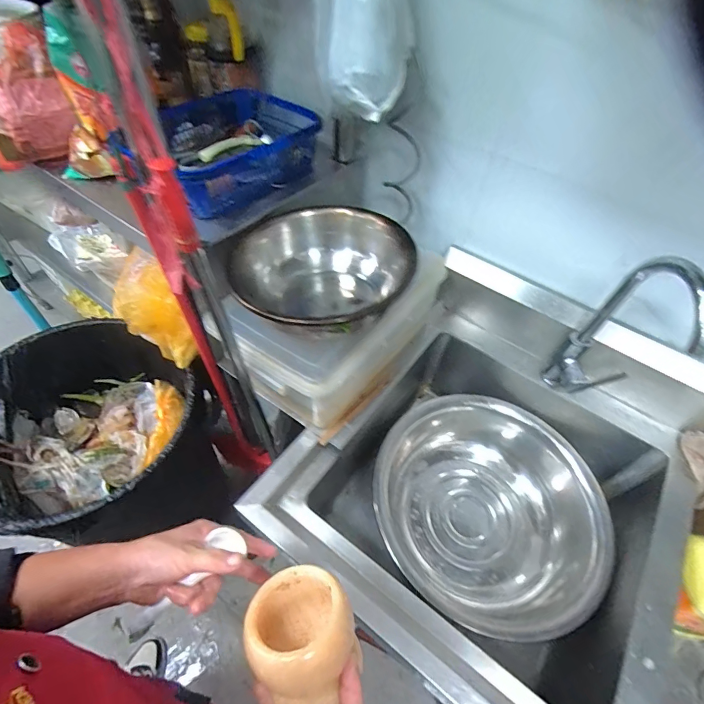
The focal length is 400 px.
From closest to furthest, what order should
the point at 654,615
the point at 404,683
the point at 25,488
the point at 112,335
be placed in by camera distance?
the point at 654,615 → the point at 25,488 → the point at 112,335 → the point at 404,683

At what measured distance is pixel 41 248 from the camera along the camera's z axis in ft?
4.289

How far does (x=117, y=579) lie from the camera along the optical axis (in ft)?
1.234

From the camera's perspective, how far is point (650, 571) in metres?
0.658

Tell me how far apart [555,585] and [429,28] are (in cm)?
102.2

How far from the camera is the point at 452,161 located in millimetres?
793

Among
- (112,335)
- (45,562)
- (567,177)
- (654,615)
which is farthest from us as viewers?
(112,335)

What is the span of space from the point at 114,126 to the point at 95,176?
0.101 meters

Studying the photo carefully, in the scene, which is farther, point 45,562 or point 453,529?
point 453,529

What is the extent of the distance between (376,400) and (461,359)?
364 millimetres

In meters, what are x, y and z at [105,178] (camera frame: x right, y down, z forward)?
(-0.474, -0.334, 0.764)

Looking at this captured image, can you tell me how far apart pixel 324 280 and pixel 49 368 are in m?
0.766

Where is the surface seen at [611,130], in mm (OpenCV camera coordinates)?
(439, -375, 673)

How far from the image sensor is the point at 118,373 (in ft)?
3.584

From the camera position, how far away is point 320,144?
820 millimetres

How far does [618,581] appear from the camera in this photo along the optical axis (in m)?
0.696

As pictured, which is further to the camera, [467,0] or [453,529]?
[453,529]

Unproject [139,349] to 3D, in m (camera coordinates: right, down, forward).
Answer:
(-0.568, -0.007, 1.064)

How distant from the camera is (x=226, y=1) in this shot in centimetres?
74.2

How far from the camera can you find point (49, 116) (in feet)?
2.480

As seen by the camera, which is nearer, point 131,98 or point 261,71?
point 131,98

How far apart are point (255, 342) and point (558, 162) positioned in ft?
2.106

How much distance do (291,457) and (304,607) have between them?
30.4cm
